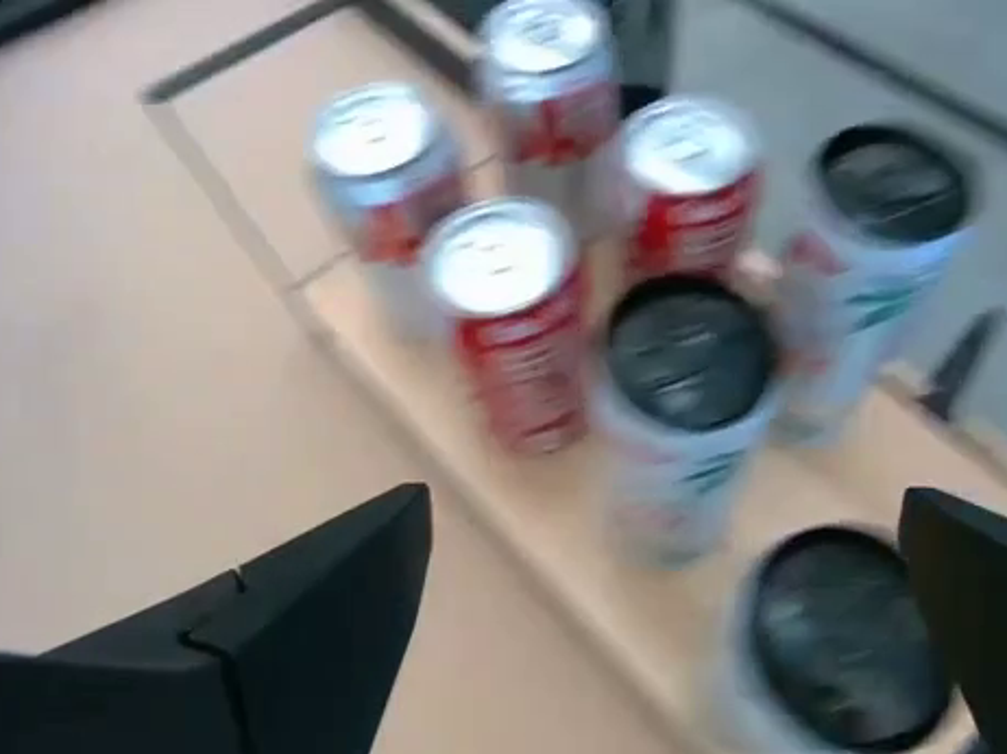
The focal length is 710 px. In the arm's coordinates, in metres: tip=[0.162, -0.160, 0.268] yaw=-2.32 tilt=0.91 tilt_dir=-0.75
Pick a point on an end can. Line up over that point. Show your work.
End can: pixel (831, 633)
Spot straight below the gripper: (634, 725)
Gap right in the picture ≈ 0.044 m
Gap up in the picture ≈ 0.000 m
Picture right, in the arm's axes = (cos(yaw), sin(yaw)) = (cos(-2.32), sin(-2.32)) = (-0.681, -0.732)
Picture up, in the arm's axes = (-sin(yaw), cos(yaw)) = (0.732, -0.681)
Move = gap right × picture right + gap up × picture up = 0.044 × (-0.681, -0.732) + 0.000 × (0.732, -0.681) = (-0.030, -0.032) m
Target = tip + move = (0.162, -0.160) + (-0.030, -0.032) = (0.132, -0.192) m
Distance to move = √((-0.030)² + (-0.032)²) = 0.044 m
Lined up to begin with (within 0.02 m)? 0.044 ≥ 0.02, so no
